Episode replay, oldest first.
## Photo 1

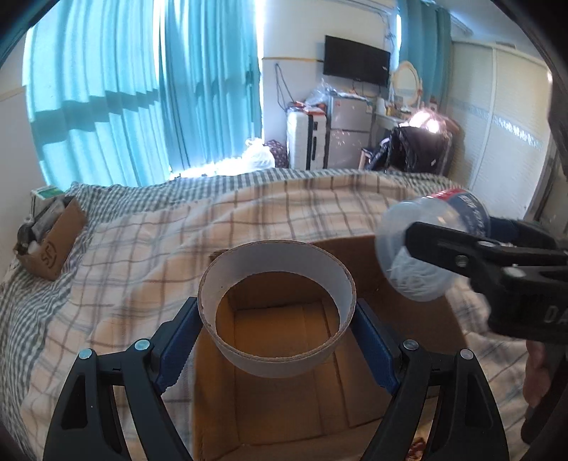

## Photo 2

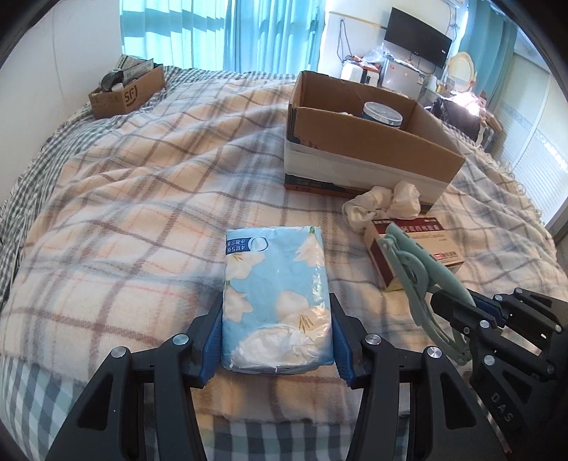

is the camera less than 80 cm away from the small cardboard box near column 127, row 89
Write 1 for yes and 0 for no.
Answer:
1
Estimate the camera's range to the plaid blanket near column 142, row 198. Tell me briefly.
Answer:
Roughly 18.9 cm.
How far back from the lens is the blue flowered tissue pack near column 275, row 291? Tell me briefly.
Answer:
Its depth is about 9.9 cm.
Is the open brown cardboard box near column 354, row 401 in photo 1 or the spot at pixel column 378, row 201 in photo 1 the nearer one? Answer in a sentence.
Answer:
The open brown cardboard box near column 354, row 401 in photo 1 is closest.
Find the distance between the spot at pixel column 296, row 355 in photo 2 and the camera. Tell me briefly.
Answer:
About 8.4 cm.
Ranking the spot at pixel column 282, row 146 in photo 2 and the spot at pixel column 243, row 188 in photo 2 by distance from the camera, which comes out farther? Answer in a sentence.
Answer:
The spot at pixel column 282, row 146 in photo 2 is the farther one.
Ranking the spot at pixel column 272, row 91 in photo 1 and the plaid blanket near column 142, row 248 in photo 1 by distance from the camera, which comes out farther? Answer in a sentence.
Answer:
My answer is the spot at pixel column 272, row 91 in photo 1.
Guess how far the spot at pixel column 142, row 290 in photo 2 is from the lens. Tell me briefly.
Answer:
10.8 cm, roughly.
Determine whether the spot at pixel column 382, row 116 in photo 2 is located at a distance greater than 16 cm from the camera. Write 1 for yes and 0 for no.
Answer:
1
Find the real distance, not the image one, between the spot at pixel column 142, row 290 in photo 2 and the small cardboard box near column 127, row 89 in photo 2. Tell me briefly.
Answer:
My estimate is 57.9 cm.
